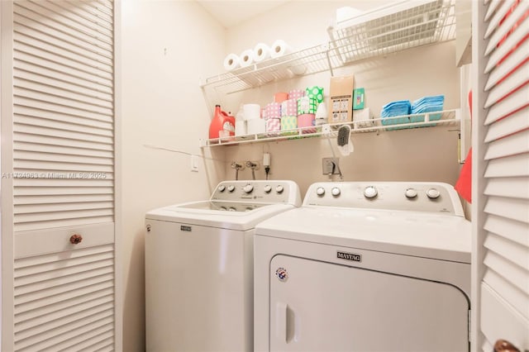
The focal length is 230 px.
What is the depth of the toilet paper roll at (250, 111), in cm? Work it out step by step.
Endpoints: (241, 111), (260, 111)
Physical size ≈ 15.3 cm
Size in pixels = 260 - 241 = 19 px
Depth = focal length * physical size / size in pixels = 230 * 15.3 / 19 = 185.2 cm
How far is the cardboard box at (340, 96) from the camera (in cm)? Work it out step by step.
Endpoints: (343, 75), (341, 123)
Physical size ≈ 32.4 cm
Size in pixels = sqrt((343 - 341)^2 + (123 - 75)^2) = 48 px
Depth = focal length * physical size / size in pixels = 230 * 32.4 / 48 = 155.2 cm
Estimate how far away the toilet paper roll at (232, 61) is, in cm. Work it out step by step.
Endpoints: (230, 53), (230, 70)
Physical size ≈ 13.5 cm
Size in pixels = 70 - 53 = 17 px
Depth = focal length * physical size / size in pixels = 230 * 13.5 / 17 = 182.6 cm
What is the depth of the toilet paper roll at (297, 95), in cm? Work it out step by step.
Endpoints: (288, 94), (305, 94)
Physical size ≈ 12.8 cm
Size in pixels = 305 - 288 = 17 px
Depth = focal length * physical size / size in pixels = 230 * 12.8 / 17 = 173.2 cm
